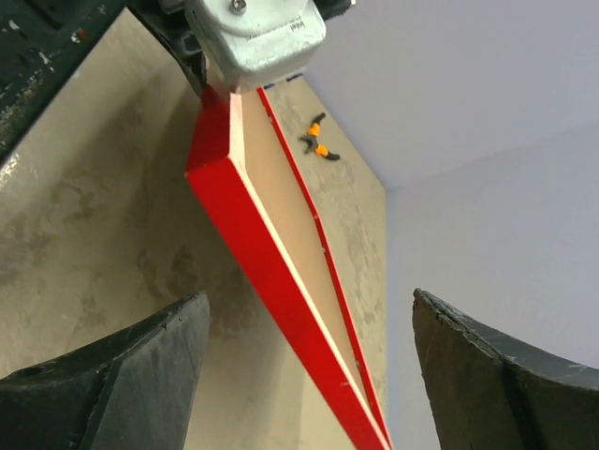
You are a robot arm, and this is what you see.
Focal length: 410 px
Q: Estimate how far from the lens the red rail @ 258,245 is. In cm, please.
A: 18.2
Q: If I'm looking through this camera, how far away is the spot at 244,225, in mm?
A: 176
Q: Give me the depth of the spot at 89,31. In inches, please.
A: 17.3
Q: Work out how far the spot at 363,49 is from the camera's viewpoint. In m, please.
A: 0.788
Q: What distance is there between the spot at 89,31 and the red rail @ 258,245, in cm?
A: 39.2
